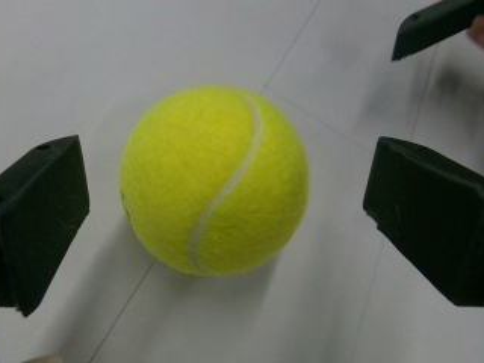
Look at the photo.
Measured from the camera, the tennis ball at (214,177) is 8.9 cm away.
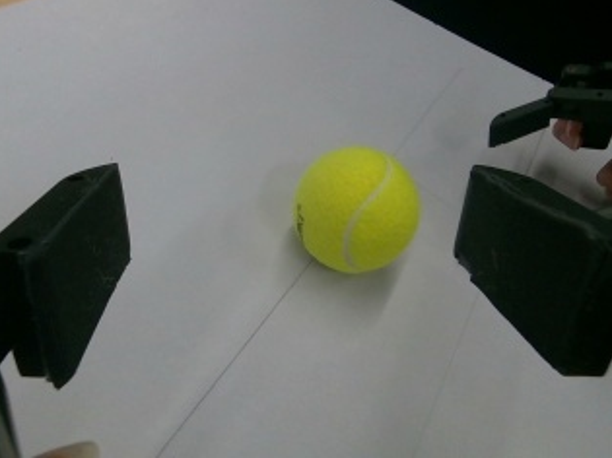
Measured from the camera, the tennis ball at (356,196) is 19.8 cm away.
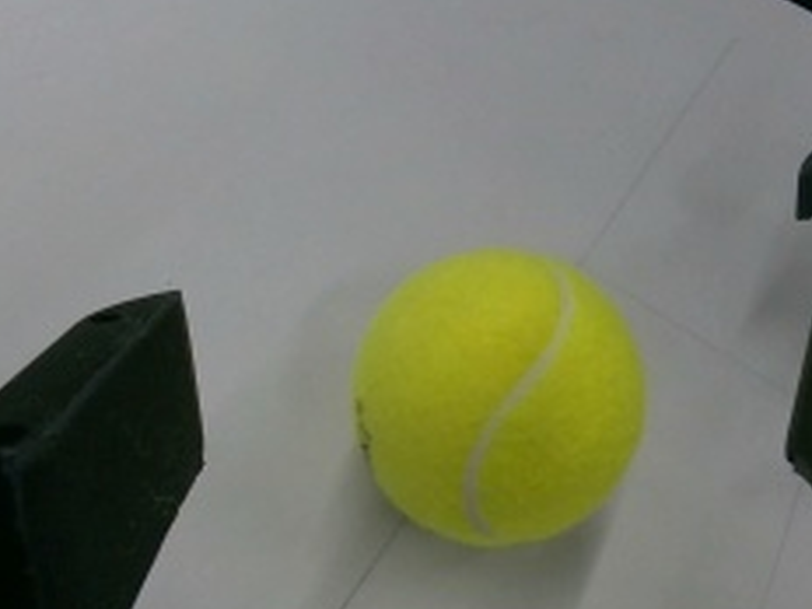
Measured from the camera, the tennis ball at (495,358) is 14.6 cm away.
